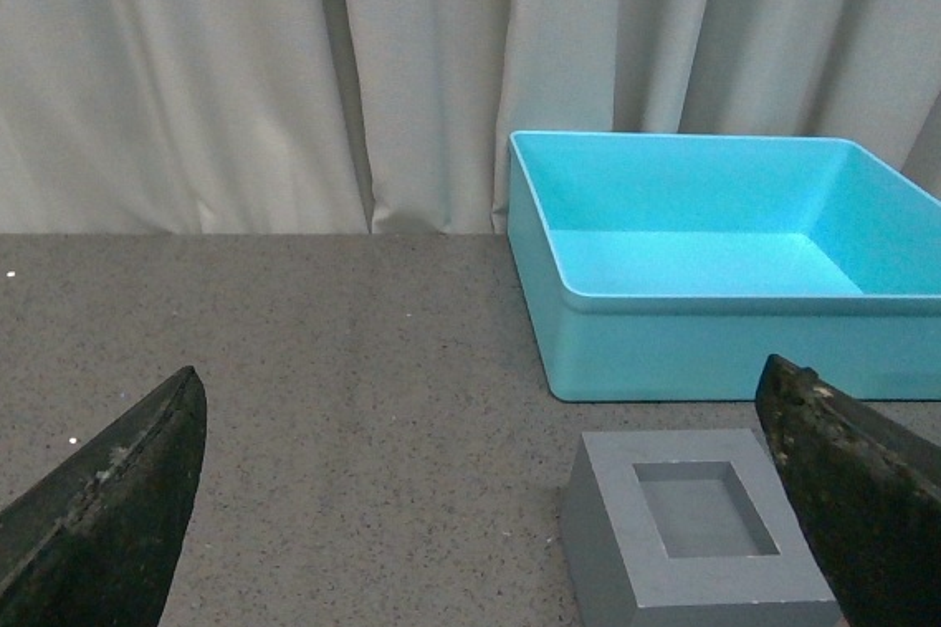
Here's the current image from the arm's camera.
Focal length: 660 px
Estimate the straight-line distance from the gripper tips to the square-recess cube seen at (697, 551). approx 0.259 m
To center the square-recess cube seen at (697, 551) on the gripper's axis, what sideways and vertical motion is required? right: 0.121 m; down: 0.198 m
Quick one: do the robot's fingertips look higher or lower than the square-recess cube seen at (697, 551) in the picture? higher
